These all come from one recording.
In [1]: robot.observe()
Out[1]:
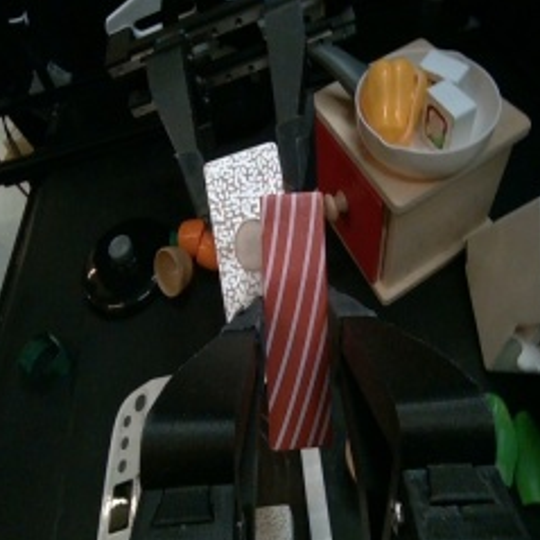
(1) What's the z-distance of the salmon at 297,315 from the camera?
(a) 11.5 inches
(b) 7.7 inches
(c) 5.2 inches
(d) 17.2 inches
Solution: (c) 5.2 inches
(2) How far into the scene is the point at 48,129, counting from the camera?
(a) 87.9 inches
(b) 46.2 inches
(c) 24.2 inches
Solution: (c) 24.2 inches
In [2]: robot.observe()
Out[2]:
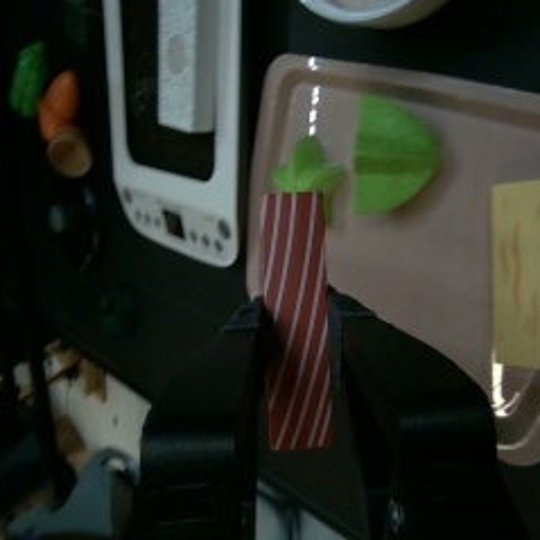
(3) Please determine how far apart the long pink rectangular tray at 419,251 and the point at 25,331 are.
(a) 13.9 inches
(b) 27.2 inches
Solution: (b) 27.2 inches
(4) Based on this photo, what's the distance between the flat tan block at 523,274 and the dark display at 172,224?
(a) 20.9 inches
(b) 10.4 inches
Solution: (b) 10.4 inches
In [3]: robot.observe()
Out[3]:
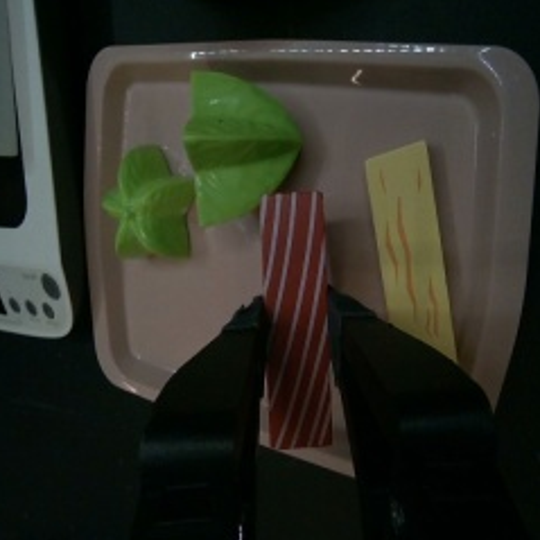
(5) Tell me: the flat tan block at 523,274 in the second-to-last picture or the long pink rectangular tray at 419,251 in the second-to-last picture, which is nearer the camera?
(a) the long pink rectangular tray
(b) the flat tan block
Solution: (b) the flat tan block
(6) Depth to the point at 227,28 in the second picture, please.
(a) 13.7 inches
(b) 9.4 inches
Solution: (b) 9.4 inches
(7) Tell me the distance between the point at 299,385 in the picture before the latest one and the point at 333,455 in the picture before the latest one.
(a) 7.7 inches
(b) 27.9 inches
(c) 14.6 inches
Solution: (a) 7.7 inches
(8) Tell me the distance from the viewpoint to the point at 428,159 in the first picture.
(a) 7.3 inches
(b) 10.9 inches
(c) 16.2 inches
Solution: (b) 10.9 inches
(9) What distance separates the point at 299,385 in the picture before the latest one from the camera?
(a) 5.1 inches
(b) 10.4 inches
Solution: (a) 5.1 inches
